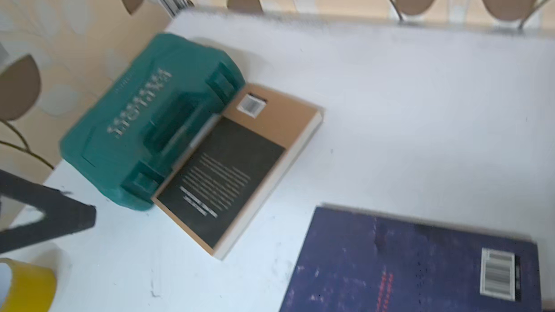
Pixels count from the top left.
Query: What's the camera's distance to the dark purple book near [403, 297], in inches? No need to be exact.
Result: 10 in
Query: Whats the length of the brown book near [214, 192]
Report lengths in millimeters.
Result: 218 mm
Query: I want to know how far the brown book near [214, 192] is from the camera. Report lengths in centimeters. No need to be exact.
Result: 39 cm
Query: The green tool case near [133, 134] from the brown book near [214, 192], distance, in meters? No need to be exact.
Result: 0.16 m
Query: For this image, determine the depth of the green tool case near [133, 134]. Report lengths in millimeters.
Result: 431 mm
